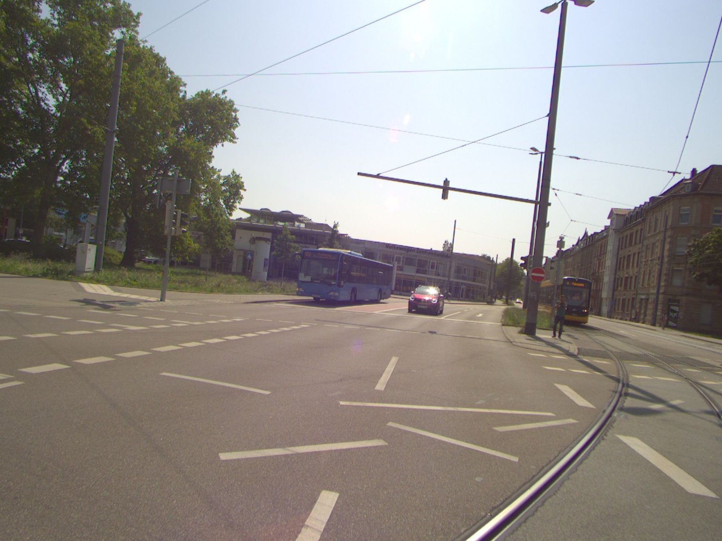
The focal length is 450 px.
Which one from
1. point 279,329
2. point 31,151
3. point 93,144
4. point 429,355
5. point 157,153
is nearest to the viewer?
point 429,355

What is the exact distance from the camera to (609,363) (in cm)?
1253

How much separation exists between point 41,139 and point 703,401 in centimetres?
3934

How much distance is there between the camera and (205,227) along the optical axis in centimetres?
2567

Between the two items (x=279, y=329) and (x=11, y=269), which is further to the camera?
(x=11, y=269)

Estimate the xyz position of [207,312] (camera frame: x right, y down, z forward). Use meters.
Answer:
(-4.85, 1.28, 14.01)

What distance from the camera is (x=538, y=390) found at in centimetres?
741

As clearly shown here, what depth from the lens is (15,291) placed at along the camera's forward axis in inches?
492

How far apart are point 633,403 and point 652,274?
200ft

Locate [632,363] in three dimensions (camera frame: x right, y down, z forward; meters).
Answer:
(8.11, 2.67, 13.31)

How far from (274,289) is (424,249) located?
143 ft

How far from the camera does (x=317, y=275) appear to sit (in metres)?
26.7

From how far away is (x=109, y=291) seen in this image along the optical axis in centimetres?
1588

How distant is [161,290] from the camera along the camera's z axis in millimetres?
18699

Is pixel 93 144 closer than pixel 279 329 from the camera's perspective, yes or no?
No

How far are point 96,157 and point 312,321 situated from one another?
24.6 m

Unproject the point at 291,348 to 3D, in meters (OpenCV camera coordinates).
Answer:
(-1.35, 1.45, 8.53)

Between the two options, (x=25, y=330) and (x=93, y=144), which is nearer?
(x=25, y=330)

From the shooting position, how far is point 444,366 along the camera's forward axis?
8.45 meters

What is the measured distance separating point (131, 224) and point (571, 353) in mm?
38994

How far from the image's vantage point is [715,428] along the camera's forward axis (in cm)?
636

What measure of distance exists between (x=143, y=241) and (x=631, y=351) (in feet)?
122

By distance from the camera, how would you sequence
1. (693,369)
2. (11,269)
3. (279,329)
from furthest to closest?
(11,269)
(693,369)
(279,329)
